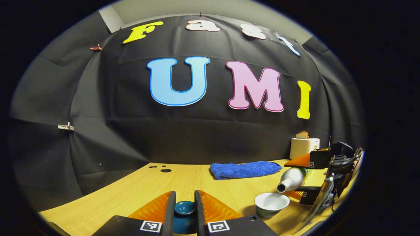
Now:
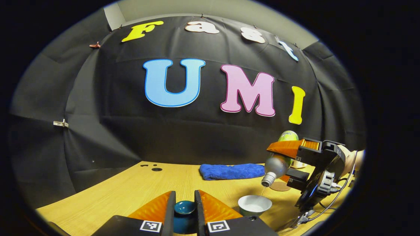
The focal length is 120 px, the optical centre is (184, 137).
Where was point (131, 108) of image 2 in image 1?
[137, 109]
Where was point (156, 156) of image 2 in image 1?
[165, 157]
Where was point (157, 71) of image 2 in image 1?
[162, 71]
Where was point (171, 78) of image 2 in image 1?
[176, 76]
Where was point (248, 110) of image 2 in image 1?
[257, 106]
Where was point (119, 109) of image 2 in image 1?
[125, 110]
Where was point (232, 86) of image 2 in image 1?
[239, 83]
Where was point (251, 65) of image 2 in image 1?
[255, 61]
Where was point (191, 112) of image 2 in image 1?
[199, 110]
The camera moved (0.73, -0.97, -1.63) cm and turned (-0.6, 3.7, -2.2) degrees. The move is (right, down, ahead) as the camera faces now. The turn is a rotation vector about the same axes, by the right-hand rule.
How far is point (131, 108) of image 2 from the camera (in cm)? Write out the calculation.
In image 1: (137, 109)
Lens distortion: too large to triangulate
Estimated depth ≈ 59.2 cm
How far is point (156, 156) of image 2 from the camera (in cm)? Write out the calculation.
In image 1: (165, 157)
Lens distortion: small
Without the rotation = (165, 157) rotated by (0.6, -3.7, 2.2) degrees = (156, 155)
Shift in y = 155 − 156 = -1 px, too small to triangulate
Estimated depth ≈ 69.2 cm
